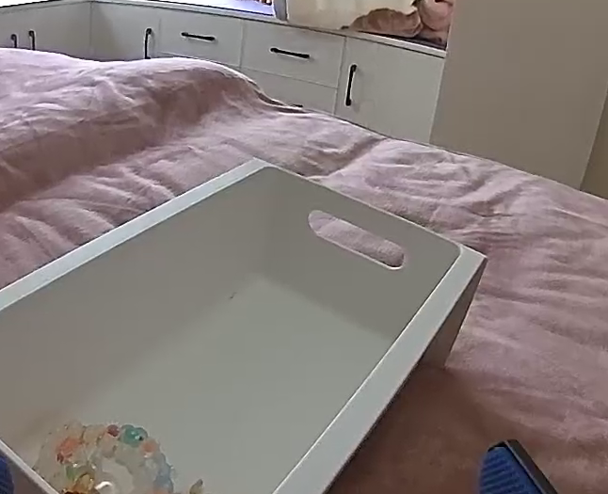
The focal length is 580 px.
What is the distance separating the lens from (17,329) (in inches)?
10.21

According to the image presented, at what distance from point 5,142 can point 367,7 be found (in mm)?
1284

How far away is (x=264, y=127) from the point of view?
2.544 feet

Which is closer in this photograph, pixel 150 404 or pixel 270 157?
pixel 150 404

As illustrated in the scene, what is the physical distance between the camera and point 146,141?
669 mm

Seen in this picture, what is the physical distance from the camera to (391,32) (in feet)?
5.249

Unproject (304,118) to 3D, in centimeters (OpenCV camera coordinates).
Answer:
(0.2, -19.6, 86.6)

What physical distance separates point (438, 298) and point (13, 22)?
1949mm

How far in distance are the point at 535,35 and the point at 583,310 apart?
0.875 m

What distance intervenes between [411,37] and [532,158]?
0.601 metres

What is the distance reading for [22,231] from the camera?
0.440 meters

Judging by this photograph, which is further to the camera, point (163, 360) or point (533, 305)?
point (533, 305)

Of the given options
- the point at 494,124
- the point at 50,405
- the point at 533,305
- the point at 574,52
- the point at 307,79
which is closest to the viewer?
the point at 50,405

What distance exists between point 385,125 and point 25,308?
1543 millimetres

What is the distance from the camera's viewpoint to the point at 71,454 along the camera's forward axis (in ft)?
0.948

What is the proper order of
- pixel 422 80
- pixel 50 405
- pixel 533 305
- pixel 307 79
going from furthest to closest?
pixel 307 79
pixel 422 80
pixel 533 305
pixel 50 405

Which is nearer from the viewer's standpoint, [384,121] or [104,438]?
[104,438]

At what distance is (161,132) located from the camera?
69.9 centimetres

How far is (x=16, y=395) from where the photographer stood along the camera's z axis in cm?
27.4

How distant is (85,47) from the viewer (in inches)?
81.48

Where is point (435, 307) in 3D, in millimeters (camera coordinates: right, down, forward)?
(71, 32, 307)

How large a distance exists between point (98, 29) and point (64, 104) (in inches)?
64.43

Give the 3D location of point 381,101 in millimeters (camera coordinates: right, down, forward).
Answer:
(235, -434, 1676)
